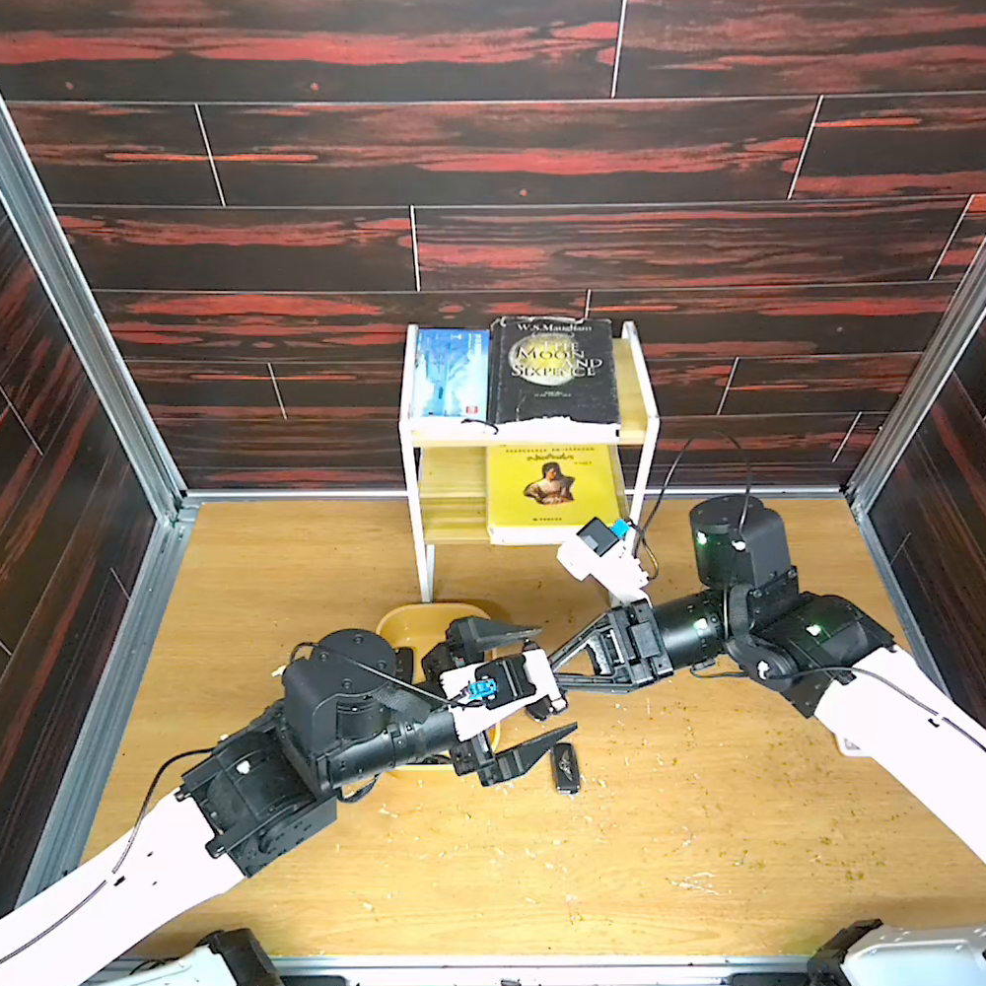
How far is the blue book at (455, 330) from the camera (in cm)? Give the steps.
Edge pixels: (419, 330), (491, 331)
True size ~ 9.3 cm
Size in the image = sqrt((491 - 419)**2 + (331 - 330)**2) = 72 px
Focal length ~ 720 px
Distance from the camera = focal length * true size / size in the image = 720 * 9.3 / 72 = 93.0 cm
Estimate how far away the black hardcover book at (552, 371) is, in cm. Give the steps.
Edge pixels: (488, 371), (617, 371)
True size ~ 15.7 cm
Size in the image = 617 - 488 = 129 px
Distance from the camera = focal length * true size / size in the image = 720 * 15.7 / 129 = 87.6 cm
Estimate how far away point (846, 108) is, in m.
0.79
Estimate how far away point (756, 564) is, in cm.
54.4
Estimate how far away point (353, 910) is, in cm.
82.4
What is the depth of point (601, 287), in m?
0.96
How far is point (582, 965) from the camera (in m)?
0.79
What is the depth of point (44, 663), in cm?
92.4
